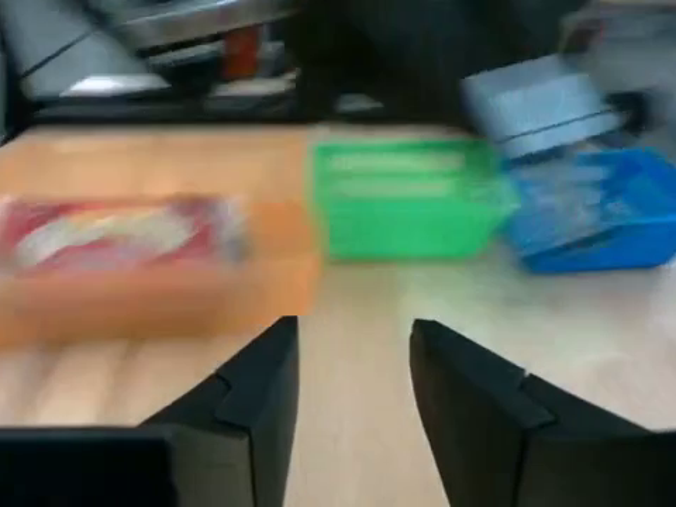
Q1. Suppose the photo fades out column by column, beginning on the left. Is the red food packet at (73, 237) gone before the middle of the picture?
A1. Yes.

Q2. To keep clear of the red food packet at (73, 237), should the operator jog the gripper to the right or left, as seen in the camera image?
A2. Right.

